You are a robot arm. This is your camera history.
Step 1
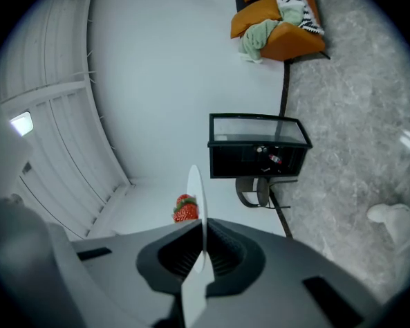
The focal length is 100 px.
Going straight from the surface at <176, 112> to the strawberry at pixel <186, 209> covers 135.3 cm.
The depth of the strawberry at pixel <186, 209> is 13.3 cm.
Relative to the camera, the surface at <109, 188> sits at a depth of 151.7 cm.
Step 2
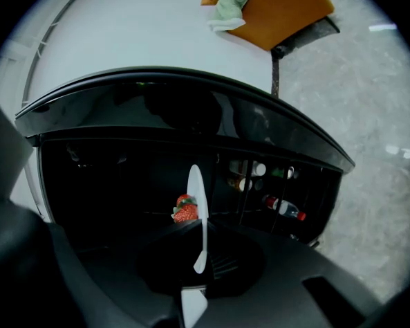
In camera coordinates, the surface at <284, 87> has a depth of 64.0 cm.
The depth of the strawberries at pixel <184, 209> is 12.9 cm.
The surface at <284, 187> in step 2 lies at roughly 24.9 cm from the camera.
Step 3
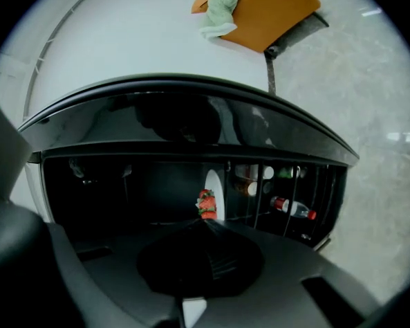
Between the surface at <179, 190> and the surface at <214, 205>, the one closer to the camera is the surface at <214, 205>.
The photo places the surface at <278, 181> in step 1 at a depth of 108.3 cm.
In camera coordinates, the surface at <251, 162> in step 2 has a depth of 18.4 cm.
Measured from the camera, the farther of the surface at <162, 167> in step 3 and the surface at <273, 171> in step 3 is the surface at <162, 167> in step 3.
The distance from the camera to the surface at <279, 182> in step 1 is 104.6 cm.
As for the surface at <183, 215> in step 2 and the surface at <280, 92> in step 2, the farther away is the surface at <280, 92> in step 2.
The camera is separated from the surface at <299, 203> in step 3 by 34.7 cm.
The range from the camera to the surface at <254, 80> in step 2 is 63.1 cm.
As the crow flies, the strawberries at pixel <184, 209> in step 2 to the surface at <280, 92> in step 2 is 110.7 cm.
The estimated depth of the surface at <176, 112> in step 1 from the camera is 122.8 cm.
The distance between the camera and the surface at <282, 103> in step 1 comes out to 108.4 cm.
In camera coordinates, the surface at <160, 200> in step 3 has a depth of 38.6 cm.
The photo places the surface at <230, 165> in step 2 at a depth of 42.5 cm.
